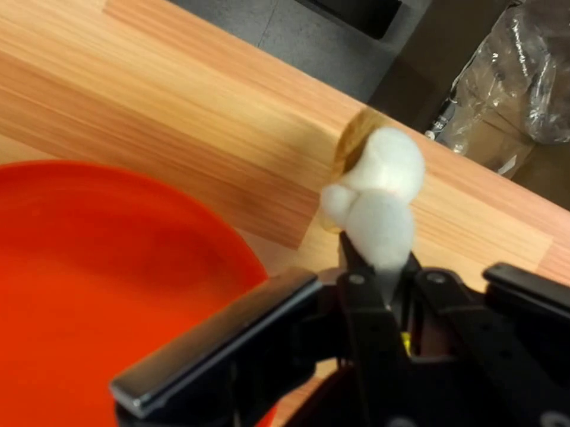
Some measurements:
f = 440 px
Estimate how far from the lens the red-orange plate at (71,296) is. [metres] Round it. about 0.20 metres
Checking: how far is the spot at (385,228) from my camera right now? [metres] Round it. about 0.15 metres
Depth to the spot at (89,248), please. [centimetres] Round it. about 20 centimetres
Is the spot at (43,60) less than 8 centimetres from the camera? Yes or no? no
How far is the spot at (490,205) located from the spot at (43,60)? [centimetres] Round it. about 22 centimetres
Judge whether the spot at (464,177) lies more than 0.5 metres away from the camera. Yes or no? no
